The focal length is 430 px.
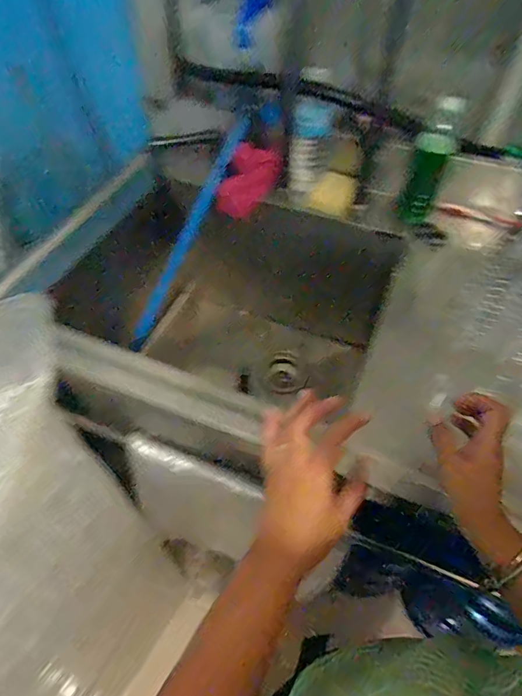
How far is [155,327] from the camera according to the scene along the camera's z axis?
1054 mm

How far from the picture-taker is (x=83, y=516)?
0.555 m

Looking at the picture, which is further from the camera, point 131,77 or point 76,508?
point 131,77

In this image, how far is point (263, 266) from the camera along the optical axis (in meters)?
0.962

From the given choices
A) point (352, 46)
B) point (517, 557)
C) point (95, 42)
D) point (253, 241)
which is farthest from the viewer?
point (253, 241)

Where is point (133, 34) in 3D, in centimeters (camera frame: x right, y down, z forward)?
(-22.5, -55.3, 75.8)

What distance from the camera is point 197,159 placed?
844 mm

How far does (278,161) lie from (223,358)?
0.465 m

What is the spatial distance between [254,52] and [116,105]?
28.6 centimetres

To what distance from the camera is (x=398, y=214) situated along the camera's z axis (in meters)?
0.756

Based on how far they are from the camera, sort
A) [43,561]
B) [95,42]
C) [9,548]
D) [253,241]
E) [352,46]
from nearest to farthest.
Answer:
[9,548]
[43,561]
[352,46]
[95,42]
[253,241]

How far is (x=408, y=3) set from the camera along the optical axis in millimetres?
426

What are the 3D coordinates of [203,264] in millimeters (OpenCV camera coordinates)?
(-133, -192, 985)

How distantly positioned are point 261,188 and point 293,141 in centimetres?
11.2

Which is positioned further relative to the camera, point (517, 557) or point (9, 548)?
point (9, 548)

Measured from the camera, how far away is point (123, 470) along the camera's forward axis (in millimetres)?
870

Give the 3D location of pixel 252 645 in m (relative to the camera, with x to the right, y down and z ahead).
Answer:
(-0.006, 0.218, 0.315)

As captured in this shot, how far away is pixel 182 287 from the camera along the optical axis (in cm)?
101.5

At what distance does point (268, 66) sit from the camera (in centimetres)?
70.3

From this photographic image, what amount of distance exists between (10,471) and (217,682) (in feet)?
0.807

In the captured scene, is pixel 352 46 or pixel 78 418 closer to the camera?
pixel 352 46

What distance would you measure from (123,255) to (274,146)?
0.418 metres

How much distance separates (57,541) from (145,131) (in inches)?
29.85
